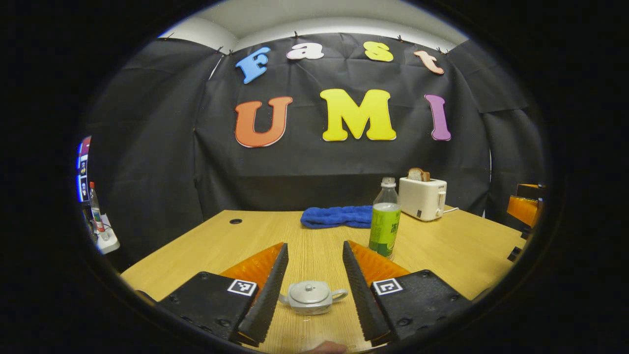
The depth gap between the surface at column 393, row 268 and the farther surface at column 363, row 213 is 46.9 centimetres.
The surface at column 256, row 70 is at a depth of 68.6 centimetres.
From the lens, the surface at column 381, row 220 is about 26.8 centimetres away.
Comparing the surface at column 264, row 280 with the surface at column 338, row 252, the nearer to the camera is the surface at column 264, row 280.
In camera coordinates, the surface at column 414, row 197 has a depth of 48.5 centimetres.
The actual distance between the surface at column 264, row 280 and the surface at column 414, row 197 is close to 57.2 centimetres.
